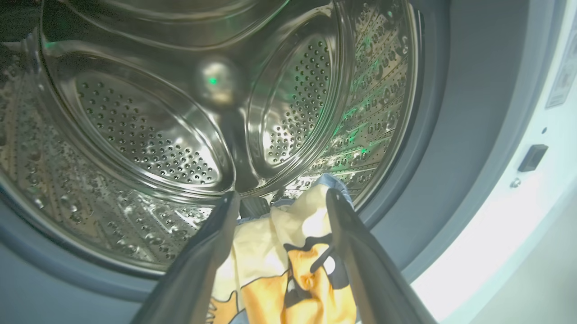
Operator: Please determine whether point (506, 161) is closer to the camera than point (406, 200). (yes/no)
Robot: Yes.
Operator: Which is nearer to the camera, would you say: point (471, 185) or point (489, 232)?
Robot: Going with point (471, 185).
Operator: Find the real distance, not the image one, between point (471, 185) and point (415, 258).
Robot: That's roughly 6.8 centimetres.
